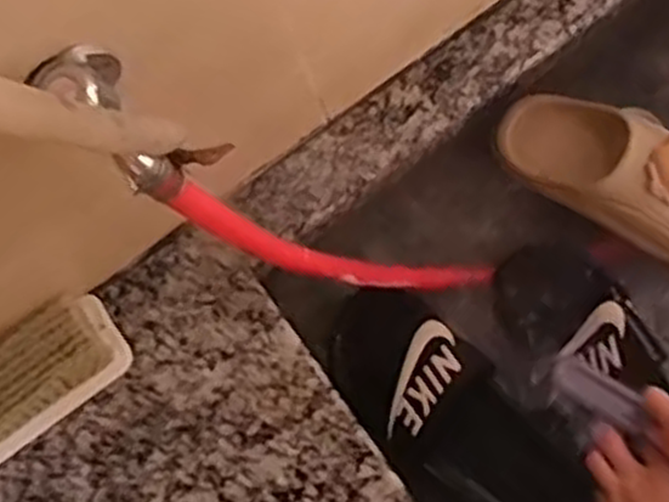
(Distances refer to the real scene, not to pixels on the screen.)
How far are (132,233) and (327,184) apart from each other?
0.147m

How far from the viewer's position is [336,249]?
2.642 ft

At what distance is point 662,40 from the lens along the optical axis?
847 mm

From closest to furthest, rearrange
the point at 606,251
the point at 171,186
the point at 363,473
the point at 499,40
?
the point at 171,186, the point at 363,473, the point at 499,40, the point at 606,251

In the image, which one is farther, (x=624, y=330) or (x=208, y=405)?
(x=624, y=330)

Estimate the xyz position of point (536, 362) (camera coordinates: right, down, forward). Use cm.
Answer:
(17.3, 9.5, 73.7)

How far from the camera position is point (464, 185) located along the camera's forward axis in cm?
82.3

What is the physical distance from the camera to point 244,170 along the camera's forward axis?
2.282 feet

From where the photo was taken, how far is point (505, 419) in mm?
708

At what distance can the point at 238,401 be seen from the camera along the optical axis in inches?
25.55

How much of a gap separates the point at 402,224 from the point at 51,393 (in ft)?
1.096

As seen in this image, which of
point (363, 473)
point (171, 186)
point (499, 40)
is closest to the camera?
point (171, 186)

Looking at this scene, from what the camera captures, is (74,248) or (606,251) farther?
(606,251)

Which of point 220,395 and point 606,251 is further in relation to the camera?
point 606,251

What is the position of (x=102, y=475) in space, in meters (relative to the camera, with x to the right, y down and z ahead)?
(-0.158, 0.154, 0.650)

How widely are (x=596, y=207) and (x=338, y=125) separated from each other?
0.821 feet

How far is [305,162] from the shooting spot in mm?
685

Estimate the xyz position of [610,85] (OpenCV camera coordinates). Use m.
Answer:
(0.274, -0.164, 0.829)

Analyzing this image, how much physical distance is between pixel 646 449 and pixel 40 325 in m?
0.468

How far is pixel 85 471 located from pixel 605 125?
508mm

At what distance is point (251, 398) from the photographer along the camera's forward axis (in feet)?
2.124

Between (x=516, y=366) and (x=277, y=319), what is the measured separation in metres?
0.216

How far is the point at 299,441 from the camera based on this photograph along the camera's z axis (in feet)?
2.082
